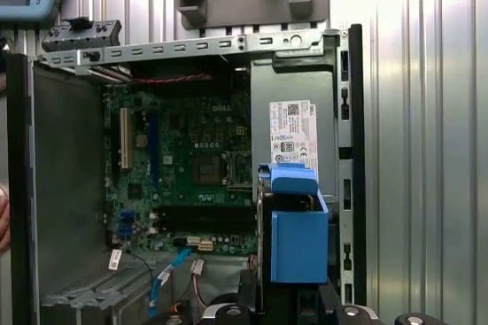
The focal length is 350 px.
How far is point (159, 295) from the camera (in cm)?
46.0
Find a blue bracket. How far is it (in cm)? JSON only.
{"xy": [300, 233], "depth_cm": 12.3}
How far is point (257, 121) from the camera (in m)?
0.327
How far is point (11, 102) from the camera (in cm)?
35.9
